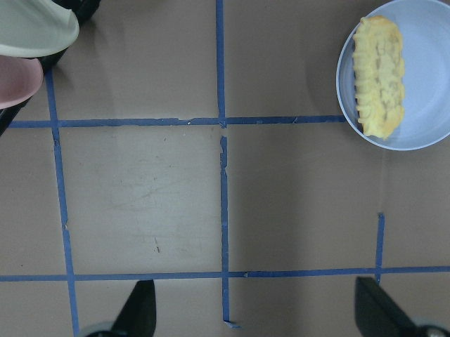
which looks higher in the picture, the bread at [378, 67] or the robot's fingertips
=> The bread at [378, 67].
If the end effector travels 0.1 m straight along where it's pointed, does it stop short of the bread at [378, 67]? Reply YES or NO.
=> YES.
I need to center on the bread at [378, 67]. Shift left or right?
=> Right.
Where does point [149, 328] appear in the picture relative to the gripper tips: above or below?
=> Below.
